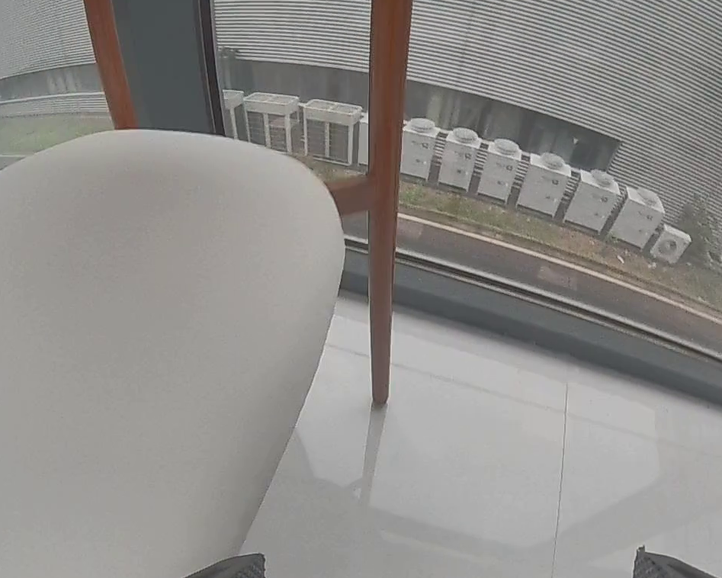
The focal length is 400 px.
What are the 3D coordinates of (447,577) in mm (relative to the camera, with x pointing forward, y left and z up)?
(431, -104, -383)

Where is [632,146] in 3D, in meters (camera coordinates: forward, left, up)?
(0.513, -0.398, 0.238)

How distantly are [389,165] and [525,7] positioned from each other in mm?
368

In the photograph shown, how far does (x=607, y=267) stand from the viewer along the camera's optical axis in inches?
25.67

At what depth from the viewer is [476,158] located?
638mm

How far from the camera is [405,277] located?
0.772m

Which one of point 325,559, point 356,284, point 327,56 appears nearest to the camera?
point 325,559

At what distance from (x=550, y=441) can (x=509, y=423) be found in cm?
7.8

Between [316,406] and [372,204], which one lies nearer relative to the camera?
[372,204]

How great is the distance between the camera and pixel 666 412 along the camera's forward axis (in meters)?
0.610

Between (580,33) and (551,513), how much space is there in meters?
0.701

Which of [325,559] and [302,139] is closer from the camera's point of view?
[325,559]

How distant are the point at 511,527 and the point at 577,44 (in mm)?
700

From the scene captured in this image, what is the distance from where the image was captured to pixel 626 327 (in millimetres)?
695

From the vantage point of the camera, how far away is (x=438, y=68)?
571 millimetres

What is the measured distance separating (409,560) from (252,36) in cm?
85.0

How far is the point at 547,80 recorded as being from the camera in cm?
51.6

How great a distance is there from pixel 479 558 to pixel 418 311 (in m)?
0.466

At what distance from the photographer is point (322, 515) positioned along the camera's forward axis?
49.9cm

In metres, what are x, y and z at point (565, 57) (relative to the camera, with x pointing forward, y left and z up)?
(0.486, -0.269, 0.340)

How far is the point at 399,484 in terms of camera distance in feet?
1.739

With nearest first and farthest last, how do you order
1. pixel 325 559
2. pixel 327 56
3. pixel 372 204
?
pixel 372 204 → pixel 325 559 → pixel 327 56

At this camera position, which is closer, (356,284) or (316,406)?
(316,406)
